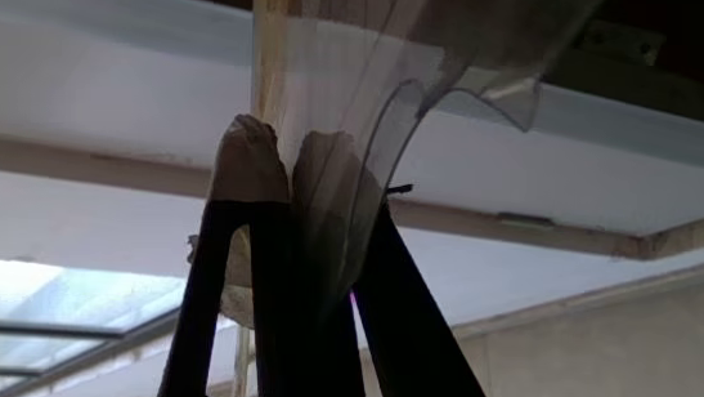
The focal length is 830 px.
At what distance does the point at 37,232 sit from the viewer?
42.74 inches

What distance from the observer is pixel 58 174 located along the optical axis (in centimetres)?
89.7

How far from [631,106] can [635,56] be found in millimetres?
27

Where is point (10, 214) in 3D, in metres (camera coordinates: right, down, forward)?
(-0.434, 0.021, 1.009)

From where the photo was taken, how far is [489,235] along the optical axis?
3.998ft

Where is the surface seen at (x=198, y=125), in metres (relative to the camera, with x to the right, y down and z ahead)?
(-0.160, -0.074, 0.843)

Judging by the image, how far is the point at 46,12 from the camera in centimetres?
25.5

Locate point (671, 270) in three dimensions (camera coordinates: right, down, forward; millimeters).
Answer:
(507, 116, 1465)

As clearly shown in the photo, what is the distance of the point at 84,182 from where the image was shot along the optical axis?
2.997 ft

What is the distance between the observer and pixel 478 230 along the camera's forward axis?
1207 millimetres

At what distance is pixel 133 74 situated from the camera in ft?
2.381

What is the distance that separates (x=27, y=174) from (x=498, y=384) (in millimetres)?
1307

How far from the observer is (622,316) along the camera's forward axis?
165.9 centimetres

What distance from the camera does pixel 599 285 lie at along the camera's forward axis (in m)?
1.567
